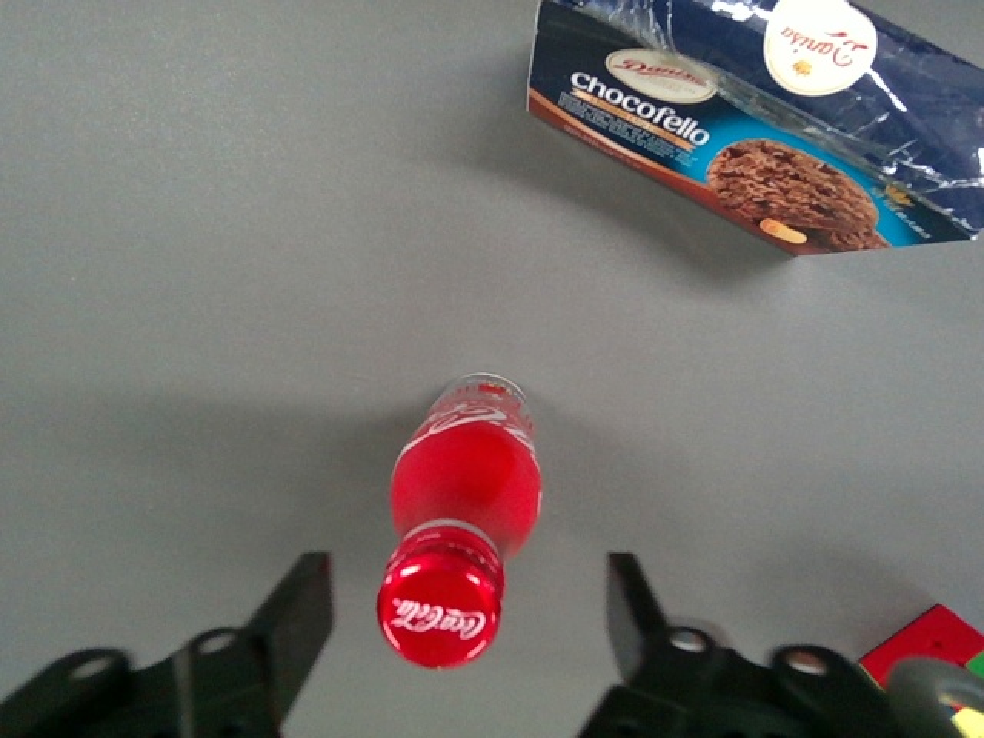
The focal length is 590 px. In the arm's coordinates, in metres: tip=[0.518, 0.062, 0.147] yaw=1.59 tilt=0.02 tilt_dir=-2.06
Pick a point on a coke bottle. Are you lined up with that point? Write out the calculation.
Coke bottle: pixel (463, 489)
Spot straight below the gripper: (462, 573)
Error right in the image ≈ 0.000 m
Error up in the image ≈ 0.020 m
Image right, in the arm's axes = (cos(yaw), sin(yaw)) = (cos(1.59), sin(1.59)) = (-0.019, 1.000)
Image up, in the arm's axes = (-sin(yaw), cos(yaw)) = (-1.000, -0.019)
Move = error right · image right + error up · image up = 0.000 · (-0.019, 1.000) + 0.020 · (-1.000, -0.019) = (-0.020, 0.000) m
Goal = tip + move = (0.518, 0.062) + (-0.020, 0.000) = (0.498, 0.062) m
Length of the move = √((-0.020)² + 0.000²) = 0.02000 m
Lined up (within 0.02 m)? 0.02000 ≥ 0.02, so no
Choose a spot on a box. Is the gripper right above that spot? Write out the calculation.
Box: pixel (751, 122)
Spot straight below the gripper: (462, 573)
Error right in the image ≈ 0.098 m
Error up in the image ≈ 0.131 m
Image right, in the arm's axes = (cos(yaw), sin(yaw)) = (cos(1.59), sin(1.59)) = (-0.019, 1.000)
Image up, in the arm's axes = (-sin(yaw), cos(yaw)) = (-1.000, -0.019)
Move = error right · image right + error up · image up = 0.098 · (-0.019, 1.000) + 0.131 · (-1.000, -0.019) = (-0.133, 0.096) m
Goal = tip + move = (0.518, 0.062) + (-0.133, 0.096) = (0.385, 0.158) m
Length of the move = √((-0.133)² + 0.096²) = 0.164 m
Lined up (within 0.02 m)? 0.164 ≥ 0.02, so no
